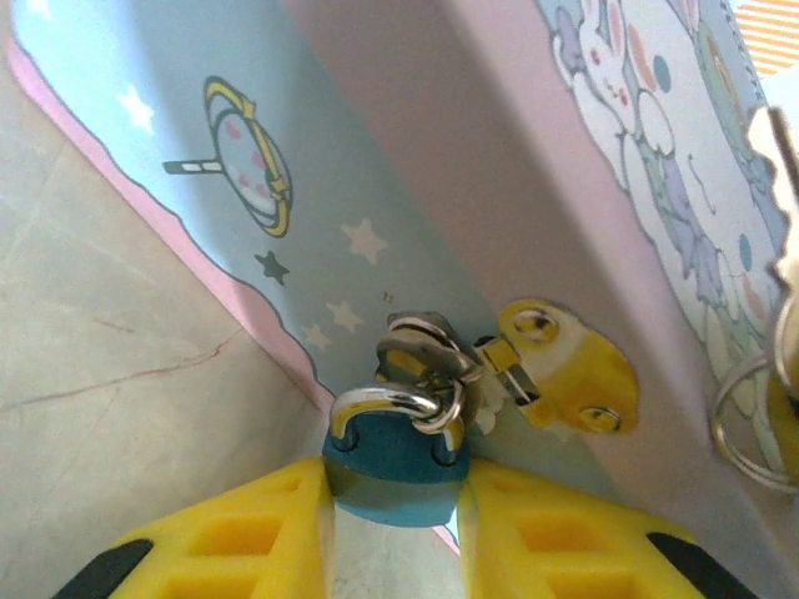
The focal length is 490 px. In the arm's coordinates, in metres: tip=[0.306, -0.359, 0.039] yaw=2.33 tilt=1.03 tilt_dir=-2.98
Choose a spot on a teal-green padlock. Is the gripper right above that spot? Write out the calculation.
Teal-green padlock: pixel (397, 472)
Spot straight below the gripper: (396, 486)
Gap right in the image ~ -0.011 m
Gap up in the image ~ 0.002 m
Image right, in the arm's axes = (cos(yaw), sin(yaw)) = (cos(2.33), sin(2.33)) = (-0.688, 0.725)
Image up, in the arm's axes = (-sin(yaw), cos(yaw)) = (-0.725, -0.688)
Move = gap right * image right + gap up * image up = -0.011 * (-0.688, 0.725) + 0.002 * (-0.725, -0.688) = (0.006, -0.009) m
Goal = tip + move = (0.306, -0.359) + (0.006, -0.009) = (0.312, -0.368) m
Distance to move = sqrt(0.006**2 + (-0.009)**2) = 0.011 m
Lined up (within 0.02 m)? 0.011 < 0.02, so yes
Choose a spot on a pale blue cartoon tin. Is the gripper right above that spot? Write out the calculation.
Pale blue cartoon tin: pixel (312, 151)
Spot straight below the gripper: (396, 486)
Gap right in the image ~ -0.040 m
Gap up in the image ~ 0.039 m
Image right, in the arm's axes = (cos(yaw), sin(yaw)) = (cos(2.33), sin(2.33)) = (-0.688, 0.725)
Image up, in the arm's axes = (-sin(yaw), cos(yaw)) = (-0.725, -0.688)
Move = gap right * image right + gap up * image up = -0.040 * (-0.688, 0.725) + 0.039 * (-0.725, -0.688) = (-0.001, -0.056) m
Goal = tip + move = (0.306, -0.359) + (-0.001, -0.056) = (0.305, -0.415) m
Distance to move = sqrt((-0.001)**2 + (-0.056)**2) = 0.056 m
Lined up (within 0.02 m)? 0.056 >= 0.02, so no
